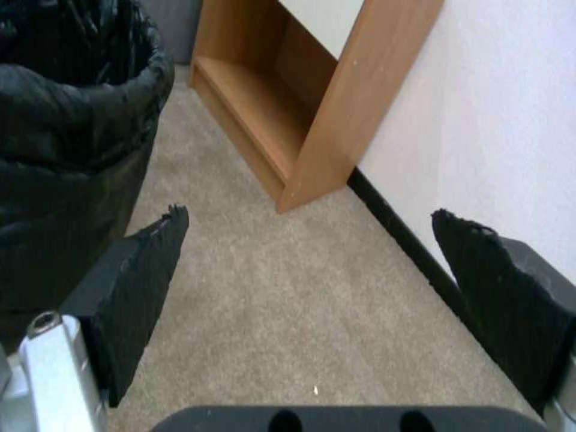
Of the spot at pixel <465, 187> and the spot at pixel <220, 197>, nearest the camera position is the spot at pixel <220, 197>.
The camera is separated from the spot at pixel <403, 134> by 30 inches.
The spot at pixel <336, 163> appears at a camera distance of 29 inches.
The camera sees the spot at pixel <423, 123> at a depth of 28 inches.
